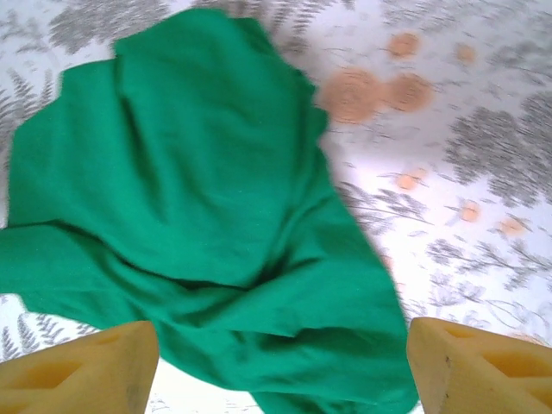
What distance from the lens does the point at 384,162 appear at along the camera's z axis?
248mm

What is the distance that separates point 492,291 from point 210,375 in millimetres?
201

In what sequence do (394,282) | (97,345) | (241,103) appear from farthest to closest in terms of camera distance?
1. (394,282)
2. (241,103)
3. (97,345)

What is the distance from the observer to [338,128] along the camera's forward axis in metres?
0.257

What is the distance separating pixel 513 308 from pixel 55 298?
0.319 m

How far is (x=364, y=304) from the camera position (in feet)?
0.754

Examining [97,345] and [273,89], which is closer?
[97,345]

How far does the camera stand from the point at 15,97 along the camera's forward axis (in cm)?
31.3

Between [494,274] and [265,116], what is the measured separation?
0.188 meters

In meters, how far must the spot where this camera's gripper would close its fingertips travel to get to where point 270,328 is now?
0.138

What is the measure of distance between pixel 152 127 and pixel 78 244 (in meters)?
0.095

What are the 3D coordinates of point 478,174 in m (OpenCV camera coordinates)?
(0.141, -0.023, 0.236)

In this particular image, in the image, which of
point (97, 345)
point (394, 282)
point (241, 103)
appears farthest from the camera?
point (394, 282)

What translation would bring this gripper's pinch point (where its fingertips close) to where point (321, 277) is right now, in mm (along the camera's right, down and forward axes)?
(25, 8, 114)

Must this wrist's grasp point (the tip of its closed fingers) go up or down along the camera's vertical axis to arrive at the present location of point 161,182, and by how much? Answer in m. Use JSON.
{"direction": "up", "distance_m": 0.051}

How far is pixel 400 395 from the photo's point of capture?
214 mm

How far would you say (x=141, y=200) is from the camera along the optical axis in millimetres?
207

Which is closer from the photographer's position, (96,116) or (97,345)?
(97,345)

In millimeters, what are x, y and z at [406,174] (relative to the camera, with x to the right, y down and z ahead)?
(93, -23, 245)

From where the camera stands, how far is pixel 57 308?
0.799 feet

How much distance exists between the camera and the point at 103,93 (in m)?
0.214

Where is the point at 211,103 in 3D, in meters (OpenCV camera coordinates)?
(-0.042, -0.065, 0.210)

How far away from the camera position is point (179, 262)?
21.2 cm

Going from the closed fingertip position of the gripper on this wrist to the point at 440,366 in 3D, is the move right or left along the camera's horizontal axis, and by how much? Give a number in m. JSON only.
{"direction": "right", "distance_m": 0.036}

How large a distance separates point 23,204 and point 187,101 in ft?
0.498

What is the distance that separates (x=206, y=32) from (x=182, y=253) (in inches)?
5.75

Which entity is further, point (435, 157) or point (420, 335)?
point (435, 157)
